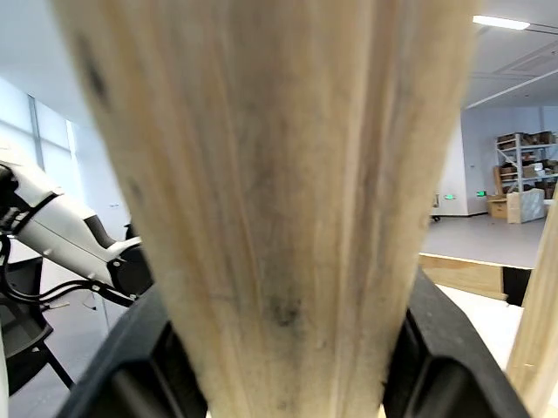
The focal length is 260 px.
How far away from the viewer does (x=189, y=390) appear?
0.06 meters

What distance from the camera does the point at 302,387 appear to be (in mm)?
63

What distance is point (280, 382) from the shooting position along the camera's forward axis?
0.06 m

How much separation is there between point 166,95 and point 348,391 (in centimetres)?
7.2

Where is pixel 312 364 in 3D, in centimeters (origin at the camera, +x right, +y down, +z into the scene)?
(0.6, 3.2, 6.0)

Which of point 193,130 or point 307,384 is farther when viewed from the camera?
point 307,384

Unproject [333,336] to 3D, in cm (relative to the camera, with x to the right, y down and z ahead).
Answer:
(1.0, 2.5, 5.7)

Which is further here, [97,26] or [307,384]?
[307,384]

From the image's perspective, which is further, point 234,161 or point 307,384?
point 307,384

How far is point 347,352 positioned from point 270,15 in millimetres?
63

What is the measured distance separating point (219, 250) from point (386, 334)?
0.04m

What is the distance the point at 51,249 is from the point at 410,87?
0.35 metres

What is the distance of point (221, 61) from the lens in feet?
0.12

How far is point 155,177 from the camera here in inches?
1.73

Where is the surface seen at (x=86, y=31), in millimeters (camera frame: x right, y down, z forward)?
(-27, -26, 36)

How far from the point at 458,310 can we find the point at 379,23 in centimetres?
6.1

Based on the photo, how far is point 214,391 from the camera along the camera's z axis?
0.210ft

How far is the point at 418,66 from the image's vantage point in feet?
0.13

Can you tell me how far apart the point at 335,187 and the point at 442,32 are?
0.085 ft

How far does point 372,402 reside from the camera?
0.07m

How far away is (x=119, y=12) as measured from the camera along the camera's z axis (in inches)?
1.37
